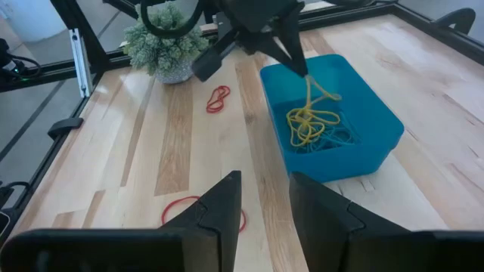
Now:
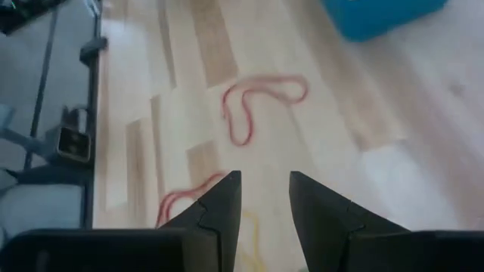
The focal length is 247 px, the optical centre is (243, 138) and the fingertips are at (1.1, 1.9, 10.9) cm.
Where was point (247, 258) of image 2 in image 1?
out of view
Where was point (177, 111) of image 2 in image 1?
[114, 213]
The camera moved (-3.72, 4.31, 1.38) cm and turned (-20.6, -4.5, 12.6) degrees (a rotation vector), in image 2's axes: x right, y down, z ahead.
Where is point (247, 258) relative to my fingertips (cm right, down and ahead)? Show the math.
Same point in image 1: out of view, so can't triangulate
Depth ~ 23.1 cm
Right of the camera ~ 0.4 cm
Down from the camera ~ 11.4 cm
Offset = (right, down, depth) - fingertips = (0.4, 11.4, 23.1) - (1.1, 1.9, 10.9) = (-0.7, 9.5, 12.2) cm
Between the fingers? no
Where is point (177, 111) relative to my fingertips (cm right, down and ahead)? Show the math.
Same point in image 1: (114, 213)
Lens distortion: small
Without the rotation = (114, 213) rotated by (20.6, 4.5, -12.6) degrees = (152, 143)
Shift in y = 143 - 111 = 32 px
Pixels from centre = 143 - 138 = 5 px
Depth = (focal length * move down - pixels from centre * move ahead) / shift = (247 * 4.31 - 5 * 1.38) / 32 = (1064.57 - 6.9) / 32 = 1057.67 / 32 = 33.1 cm
Right of the camera = (x - centre x) * depth / focal length = (177 - 243) * 33.1 / 247 = -8.8 cm
Down from the camera = (y - centre y) * depth / focal length = (111 - 138) * 33.1 / 247 = -3.6 cm
Offset = (right, down, depth) - fingertips = (-8.8, -3.6, 33.1) - (1.1, 1.9, 10.9) = (-9.9, -5.5, 22.2) cm
Between the fingers? no
